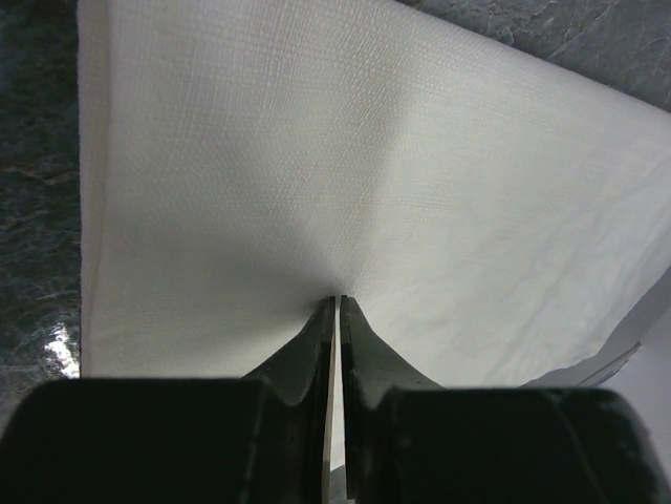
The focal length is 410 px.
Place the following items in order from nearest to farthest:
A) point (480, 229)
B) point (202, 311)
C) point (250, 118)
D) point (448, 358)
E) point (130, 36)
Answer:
point (130, 36) → point (250, 118) → point (202, 311) → point (480, 229) → point (448, 358)

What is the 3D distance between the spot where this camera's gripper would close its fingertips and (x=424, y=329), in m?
0.07

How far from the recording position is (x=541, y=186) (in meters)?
0.18

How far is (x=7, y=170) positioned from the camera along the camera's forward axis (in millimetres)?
74

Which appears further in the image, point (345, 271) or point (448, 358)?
point (448, 358)

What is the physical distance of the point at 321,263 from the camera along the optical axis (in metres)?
0.13

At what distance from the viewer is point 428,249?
6.33 inches

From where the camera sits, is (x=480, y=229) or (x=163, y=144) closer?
(x=163, y=144)

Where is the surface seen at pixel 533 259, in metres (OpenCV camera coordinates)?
(0.104, 0.003, 0.222)

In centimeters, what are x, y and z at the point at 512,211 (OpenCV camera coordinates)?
(7.4, -1.8, 17.7)

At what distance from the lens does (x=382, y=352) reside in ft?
0.31

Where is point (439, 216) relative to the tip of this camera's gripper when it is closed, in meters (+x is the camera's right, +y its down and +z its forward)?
(0.038, -0.032, 0.002)

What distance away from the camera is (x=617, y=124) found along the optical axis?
0.579 ft

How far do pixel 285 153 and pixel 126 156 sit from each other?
0.04m

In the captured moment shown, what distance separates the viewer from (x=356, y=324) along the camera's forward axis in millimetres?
114

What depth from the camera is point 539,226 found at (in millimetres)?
200

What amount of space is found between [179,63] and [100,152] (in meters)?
0.02

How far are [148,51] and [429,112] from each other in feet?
0.25

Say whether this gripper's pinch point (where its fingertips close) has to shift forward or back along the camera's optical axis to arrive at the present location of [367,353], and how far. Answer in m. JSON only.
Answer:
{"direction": "back", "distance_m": 0.056}

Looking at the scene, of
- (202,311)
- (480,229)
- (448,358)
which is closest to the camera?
(202,311)

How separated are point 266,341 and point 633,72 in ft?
0.58

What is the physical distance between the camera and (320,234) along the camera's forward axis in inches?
4.93

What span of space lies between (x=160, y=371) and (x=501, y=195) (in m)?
0.14

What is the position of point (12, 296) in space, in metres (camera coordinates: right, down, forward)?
(-0.072, 0.009, 0.088)

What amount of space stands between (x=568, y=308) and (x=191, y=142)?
313 millimetres

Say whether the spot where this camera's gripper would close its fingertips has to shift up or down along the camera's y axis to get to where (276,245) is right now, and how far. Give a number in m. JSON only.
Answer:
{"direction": "up", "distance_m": 0.021}

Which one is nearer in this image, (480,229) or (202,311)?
(202,311)
